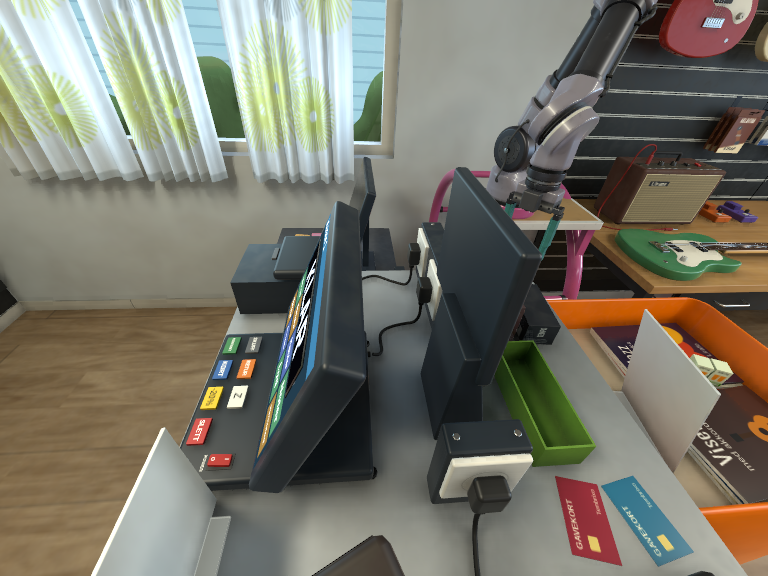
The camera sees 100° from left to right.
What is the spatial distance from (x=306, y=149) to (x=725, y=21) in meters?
1.745

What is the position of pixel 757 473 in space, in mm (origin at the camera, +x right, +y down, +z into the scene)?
(792, 393, 685)

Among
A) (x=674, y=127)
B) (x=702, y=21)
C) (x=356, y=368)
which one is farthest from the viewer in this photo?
(x=674, y=127)

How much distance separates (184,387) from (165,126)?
3.987 feet

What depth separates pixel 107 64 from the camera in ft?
3.970

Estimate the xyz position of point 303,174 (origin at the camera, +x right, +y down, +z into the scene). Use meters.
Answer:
(-0.383, -0.540, 1.536)

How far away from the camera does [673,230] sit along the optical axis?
1.550 meters

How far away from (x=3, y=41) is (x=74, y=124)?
29.4 centimetres

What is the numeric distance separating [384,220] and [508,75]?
34.59 inches

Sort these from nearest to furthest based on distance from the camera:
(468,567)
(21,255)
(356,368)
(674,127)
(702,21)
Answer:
(356,368) < (468,567) < (702,21) < (674,127) < (21,255)

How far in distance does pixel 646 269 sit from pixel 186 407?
2090mm

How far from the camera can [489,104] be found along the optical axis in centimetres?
150.2

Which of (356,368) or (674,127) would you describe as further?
(674,127)

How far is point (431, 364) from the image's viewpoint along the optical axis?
19.27 inches

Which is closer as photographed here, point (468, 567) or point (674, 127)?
point (468, 567)

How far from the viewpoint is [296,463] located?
315mm

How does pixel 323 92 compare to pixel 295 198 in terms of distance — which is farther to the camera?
pixel 295 198

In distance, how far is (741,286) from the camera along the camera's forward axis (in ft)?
3.971

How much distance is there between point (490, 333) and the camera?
0.337 meters

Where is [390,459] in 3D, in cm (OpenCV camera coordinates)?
(0.9, 23.6, 44.4)

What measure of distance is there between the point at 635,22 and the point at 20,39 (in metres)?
1.887

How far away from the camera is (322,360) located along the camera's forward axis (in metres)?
0.238

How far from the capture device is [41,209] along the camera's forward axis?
5.362ft
